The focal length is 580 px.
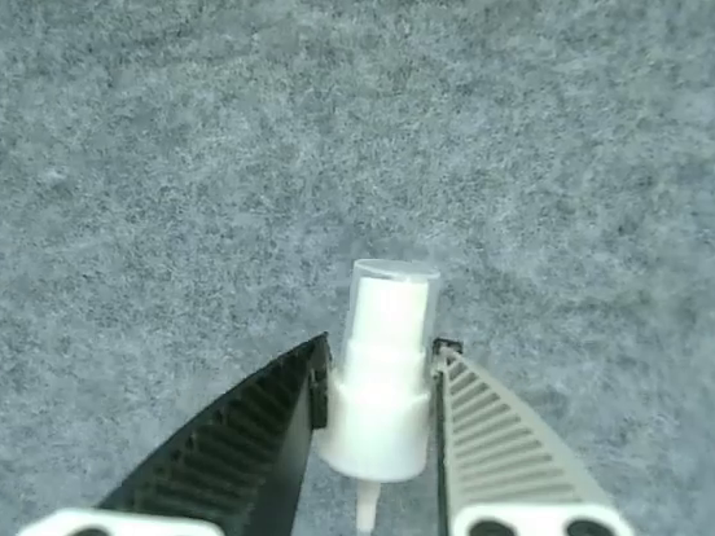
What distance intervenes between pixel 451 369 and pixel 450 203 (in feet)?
0.16

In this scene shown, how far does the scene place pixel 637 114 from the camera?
0.14 metres

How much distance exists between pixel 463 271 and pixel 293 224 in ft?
0.16

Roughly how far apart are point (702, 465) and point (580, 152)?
0.276ft

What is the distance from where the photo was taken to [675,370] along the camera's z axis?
0.14 meters

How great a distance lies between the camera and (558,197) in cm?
14.5

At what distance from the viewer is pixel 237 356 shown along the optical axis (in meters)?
0.17

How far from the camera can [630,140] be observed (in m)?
0.14

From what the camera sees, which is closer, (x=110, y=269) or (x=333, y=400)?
(x=333, y=400)

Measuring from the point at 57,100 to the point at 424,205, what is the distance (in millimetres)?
113

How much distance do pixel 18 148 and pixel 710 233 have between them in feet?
0.63

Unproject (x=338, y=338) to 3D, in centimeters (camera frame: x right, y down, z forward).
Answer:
(-0.5, 2.0, 16.4)

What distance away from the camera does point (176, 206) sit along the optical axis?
0.555ft

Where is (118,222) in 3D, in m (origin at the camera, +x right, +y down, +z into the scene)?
(-0.071, -0.014, 0.174)

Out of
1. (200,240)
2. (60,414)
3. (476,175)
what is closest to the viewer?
(476,175)

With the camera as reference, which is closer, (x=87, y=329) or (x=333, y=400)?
(x=333, y=400)

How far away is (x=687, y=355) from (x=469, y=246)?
58mm

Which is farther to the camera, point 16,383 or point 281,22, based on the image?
point 16,383

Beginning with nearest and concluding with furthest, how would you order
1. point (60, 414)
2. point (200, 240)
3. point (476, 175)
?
point (476, 175), point (200, 240), point (60, 414)

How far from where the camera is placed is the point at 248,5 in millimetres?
155

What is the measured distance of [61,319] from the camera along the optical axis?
0.606 feet

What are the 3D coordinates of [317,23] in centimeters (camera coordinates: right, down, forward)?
(-1.0, -6.3, 15.1)

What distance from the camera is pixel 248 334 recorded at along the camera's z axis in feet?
0.56
